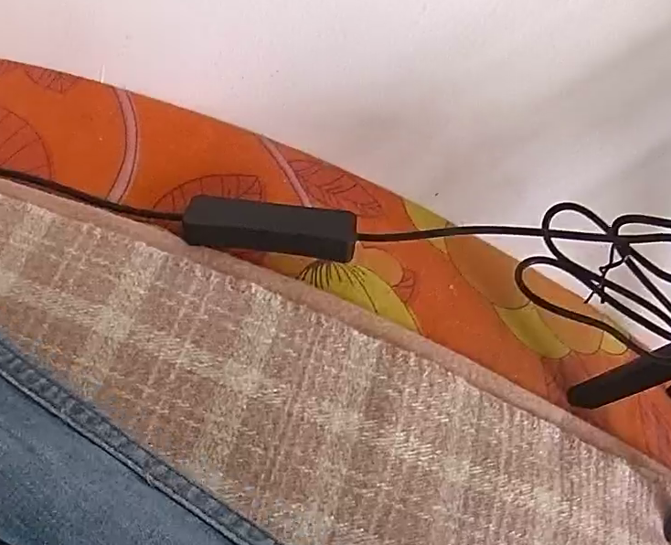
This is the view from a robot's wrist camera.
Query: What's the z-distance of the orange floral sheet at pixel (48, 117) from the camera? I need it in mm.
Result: 232 mm
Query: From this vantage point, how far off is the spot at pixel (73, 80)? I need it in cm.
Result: 25.5 cm
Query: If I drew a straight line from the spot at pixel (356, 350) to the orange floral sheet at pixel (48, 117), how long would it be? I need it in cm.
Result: 17.4 cm
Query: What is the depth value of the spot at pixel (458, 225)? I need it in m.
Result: 0.284 m
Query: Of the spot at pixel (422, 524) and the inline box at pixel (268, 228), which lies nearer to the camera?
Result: The spot at pixel (422, 524)
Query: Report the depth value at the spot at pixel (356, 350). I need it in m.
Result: 0.199 m
